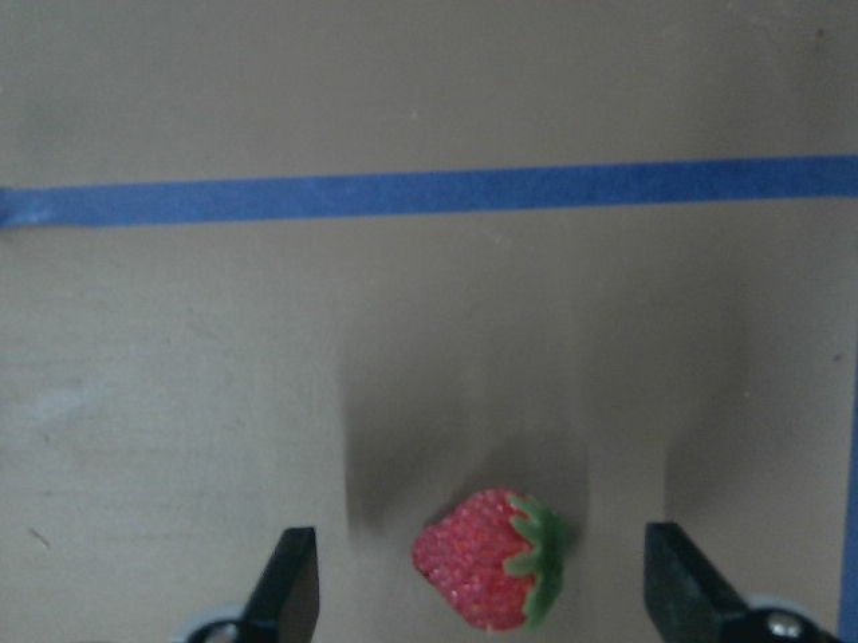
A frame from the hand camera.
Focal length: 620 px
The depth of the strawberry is five inches.
